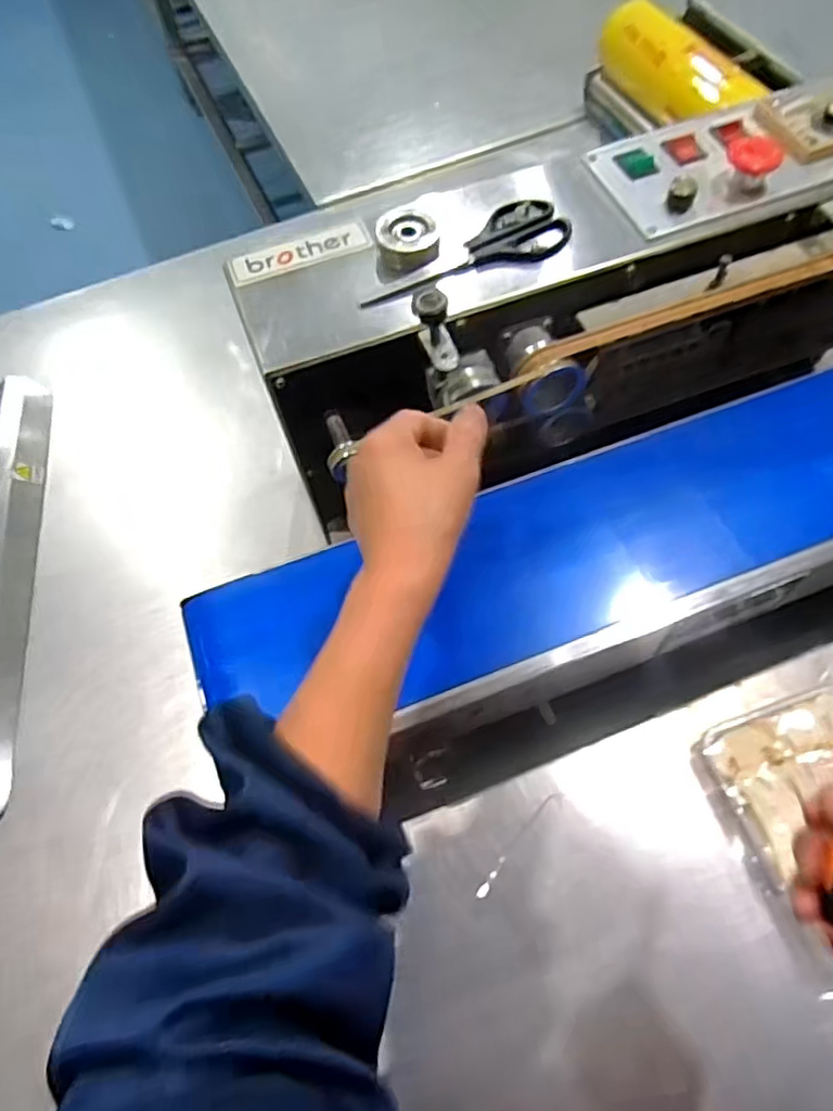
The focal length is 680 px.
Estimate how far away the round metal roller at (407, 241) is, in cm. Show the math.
Opposite edges: (406, 208), (406, 273)
Actual size ~ 4.8 cm
Apparent size = 273 - 208 = 65 px
Distance = focal length * actual size / apparent size = 680 * 4.8 / 65 = 50.2 cm
